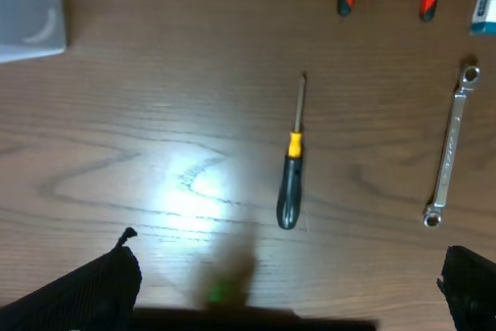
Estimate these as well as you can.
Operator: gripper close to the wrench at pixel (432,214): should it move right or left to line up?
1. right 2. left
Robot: 1
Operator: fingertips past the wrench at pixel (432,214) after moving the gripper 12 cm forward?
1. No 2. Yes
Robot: 1
